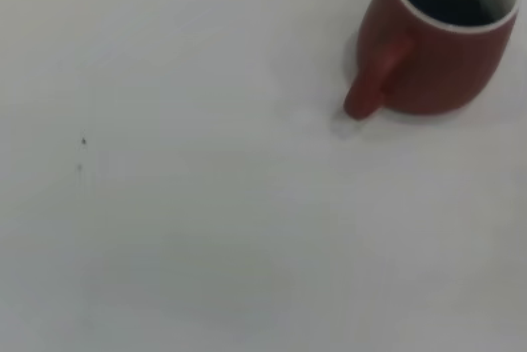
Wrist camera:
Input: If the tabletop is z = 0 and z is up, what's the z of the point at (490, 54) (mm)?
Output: ~59 mm.
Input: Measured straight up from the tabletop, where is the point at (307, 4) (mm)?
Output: ~0 mm.
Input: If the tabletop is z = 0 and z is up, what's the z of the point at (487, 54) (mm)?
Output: ~61 mm.
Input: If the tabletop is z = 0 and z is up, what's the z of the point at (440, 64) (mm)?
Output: ~58 mm.
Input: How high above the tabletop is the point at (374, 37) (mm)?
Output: ~48 mm.
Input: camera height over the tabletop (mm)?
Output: ~476 mm.
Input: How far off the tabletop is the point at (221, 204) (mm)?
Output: ~0 mm.
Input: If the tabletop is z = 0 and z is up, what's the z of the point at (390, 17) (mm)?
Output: ~70 mm.
